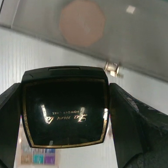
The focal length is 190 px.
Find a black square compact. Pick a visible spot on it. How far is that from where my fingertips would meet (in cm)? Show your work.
Where the fingertips would meet: at (66, 87), depth ≈ 14.9 cm
Black square compact: at (65, 109), depth ≈ 12.5 cm
Ahead = object depth - fingertip depth = 12.5 - 14.9 = -2.4 cm
Right of the fingertips ≈ 0.0 cm
Down from the fingertips ≈ 1.1 cm
Distance = √(ahead² + right² + down²) = √((-2.4)² + 0.0² + 1.1²) = 2.6 cm
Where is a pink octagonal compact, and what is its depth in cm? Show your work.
Position in the image: (82, 22)
Edge pixels: (59, 19), (104, 26)
Size in the image = √((104 - 59)² + (26 - 19)²) = 46 px
Real size ≈ 6.5 cm
Depth = focal length × real size / size in the image = 190 × 6.5 / 46 = 26.8 cm
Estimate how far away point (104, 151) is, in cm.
32.1
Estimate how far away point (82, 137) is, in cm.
12.9
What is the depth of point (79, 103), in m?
0.125
